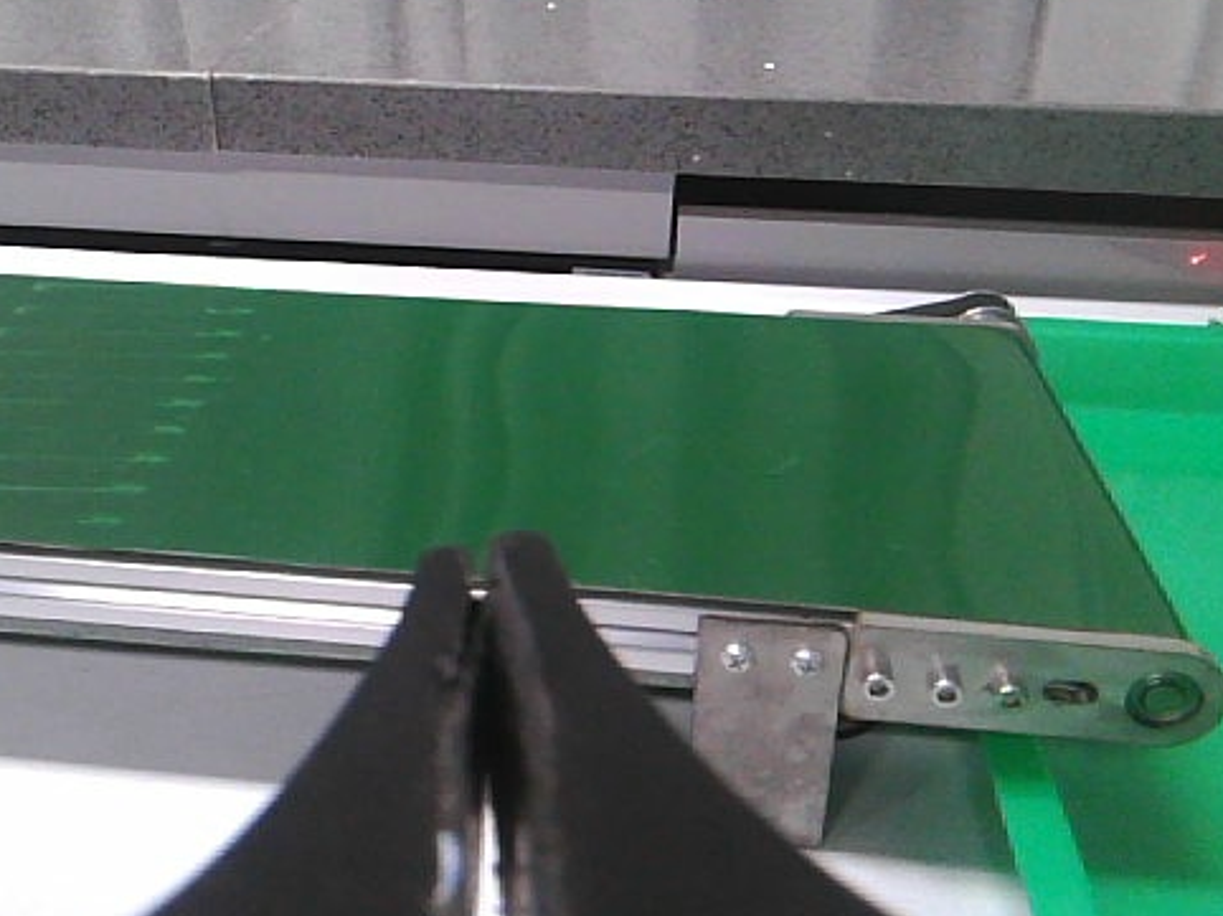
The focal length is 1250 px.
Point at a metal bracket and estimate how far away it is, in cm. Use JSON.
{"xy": [770, 676], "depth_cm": 29.6}
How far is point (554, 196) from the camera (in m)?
0.62
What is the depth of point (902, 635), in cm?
28.8
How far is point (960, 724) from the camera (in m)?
0.29
